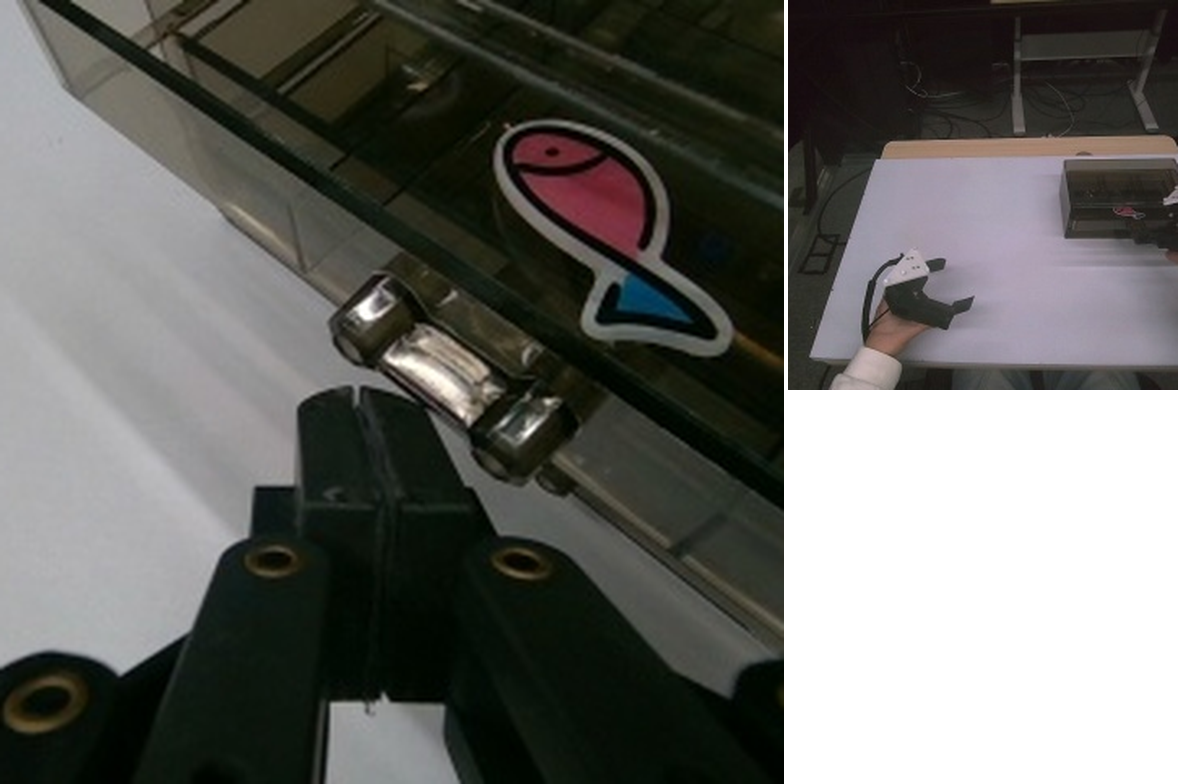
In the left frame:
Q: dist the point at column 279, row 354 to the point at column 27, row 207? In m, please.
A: 0.112 metres
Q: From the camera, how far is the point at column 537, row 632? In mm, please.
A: Roughly 64 millimetres from the viewpoint.
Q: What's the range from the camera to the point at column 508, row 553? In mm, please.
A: Estimated at 75 millimetres.
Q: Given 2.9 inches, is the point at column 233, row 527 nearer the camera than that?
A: no
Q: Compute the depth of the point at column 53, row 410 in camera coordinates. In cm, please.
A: Its depth is about 19.5 centimetres.
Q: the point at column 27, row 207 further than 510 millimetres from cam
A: no
